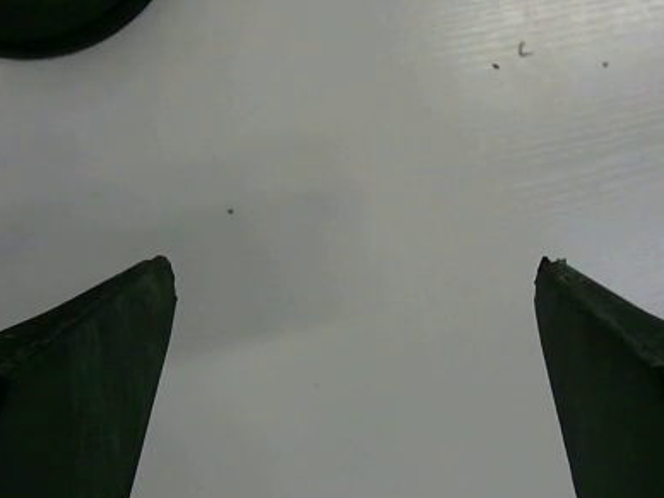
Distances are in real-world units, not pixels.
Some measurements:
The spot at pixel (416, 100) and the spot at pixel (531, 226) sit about 0.085 m from each other.
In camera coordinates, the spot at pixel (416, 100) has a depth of 0.310 m.
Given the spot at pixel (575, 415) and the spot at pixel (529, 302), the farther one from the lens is the spot at pixel (529, 302).
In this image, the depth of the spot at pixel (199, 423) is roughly 0.359 m.
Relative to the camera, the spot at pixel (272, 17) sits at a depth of 0.301 m.
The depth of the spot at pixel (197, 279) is 0.337 m.
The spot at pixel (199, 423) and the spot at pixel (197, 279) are 0.078 m apart.
